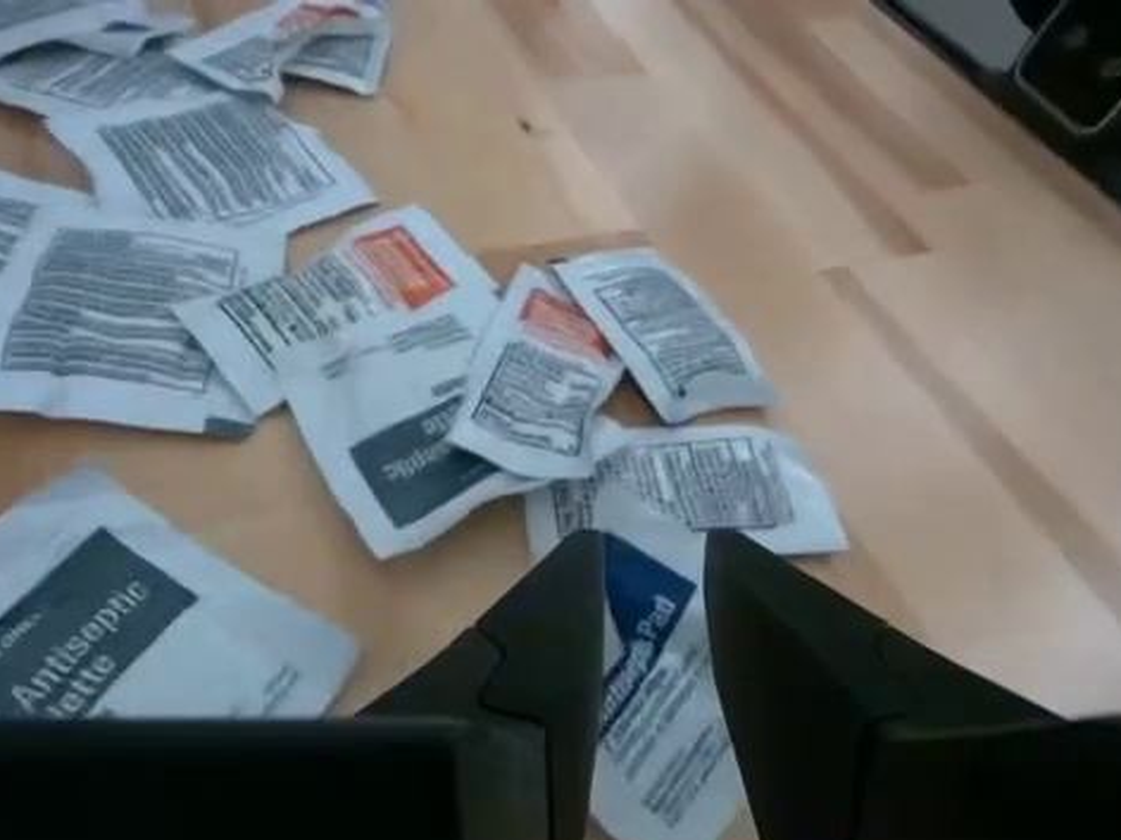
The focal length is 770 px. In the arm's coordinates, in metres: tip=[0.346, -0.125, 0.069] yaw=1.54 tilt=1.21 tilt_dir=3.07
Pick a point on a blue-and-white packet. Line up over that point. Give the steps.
Blue-and-white packet: pixel (631, 667)
Spot straight below the gripper: (638, 656)
Offset right in the image ≈ -0.001 m
Offset up in the image ≈ -0.003 m
Image right, in the arm's axes = (cos(yaw), sin(yaw)) = (cos(1.54), sin(1.54)) = (0.031, 1.000)
Image up, in the arm's axes = (-sin(yaw), cos(yaw)) = (-1.000, 0.031)
Move = offset right × image right + offset up × image up = -0.001 × (0.031, 1.000) + (-0.003) × (-1.000, 0.031) = (0.003, -0.001) m
Goal = tip + move = (0.346, -0.125) + (0.003, -0.001) = (0.349, -0.126) m
Distance to move = √(0.003² + (-0.001)²) = 0.003 m
Lined up before moving (within 0.02 m)? 0.003 < 0.02, so yes
